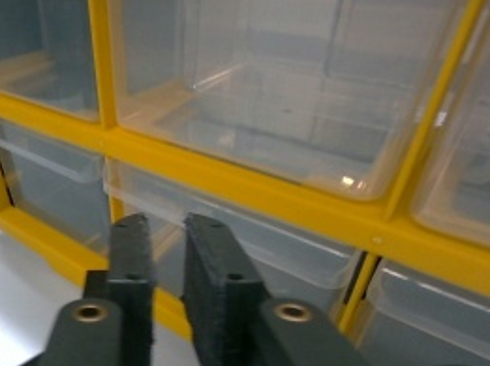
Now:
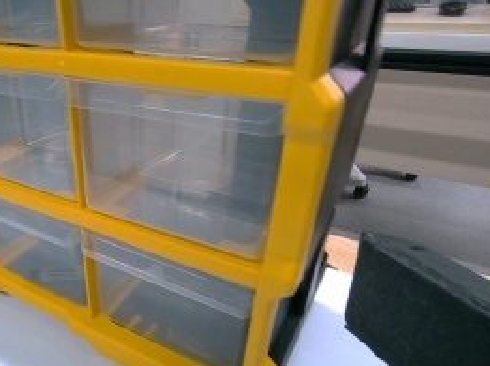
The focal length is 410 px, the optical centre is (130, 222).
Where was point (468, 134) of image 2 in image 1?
out of view
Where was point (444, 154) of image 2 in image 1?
out of view
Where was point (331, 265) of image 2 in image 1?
out of view
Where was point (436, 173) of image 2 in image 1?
out of view
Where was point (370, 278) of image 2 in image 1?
on the gripper
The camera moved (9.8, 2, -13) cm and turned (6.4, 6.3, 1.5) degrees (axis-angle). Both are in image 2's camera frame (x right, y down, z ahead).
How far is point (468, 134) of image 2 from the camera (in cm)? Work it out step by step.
In image 1: out of view, so can't triangulate
Depth by eye ≈ 108.7 cm
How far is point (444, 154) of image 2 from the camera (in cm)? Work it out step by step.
In image 1: out of view, so can't triangulate
Depth by eye ≈ 114.1 cm
